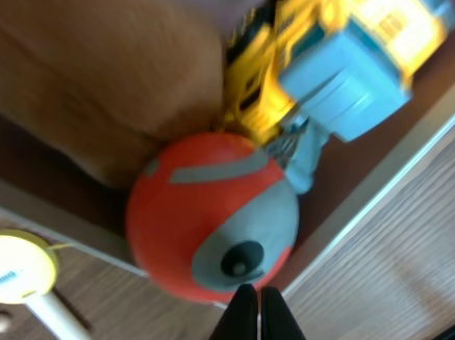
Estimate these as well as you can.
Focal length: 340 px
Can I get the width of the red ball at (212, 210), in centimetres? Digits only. 5.7
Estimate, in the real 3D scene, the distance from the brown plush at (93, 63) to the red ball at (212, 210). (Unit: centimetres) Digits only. 5.8
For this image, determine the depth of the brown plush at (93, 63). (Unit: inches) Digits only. 4.0
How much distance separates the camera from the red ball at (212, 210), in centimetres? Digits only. 10.4
